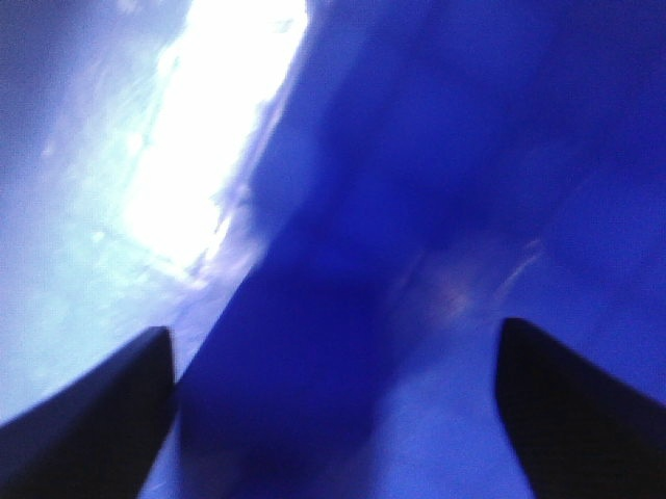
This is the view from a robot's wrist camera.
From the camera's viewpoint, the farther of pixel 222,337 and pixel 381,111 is pixel 381,111.
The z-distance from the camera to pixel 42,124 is 0.168 metres.
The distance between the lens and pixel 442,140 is 0.161 metres.
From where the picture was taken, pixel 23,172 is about 0.171 metres away.
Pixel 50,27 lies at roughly 0.160 metres from the camera.
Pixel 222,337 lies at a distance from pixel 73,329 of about 0.083 metres.
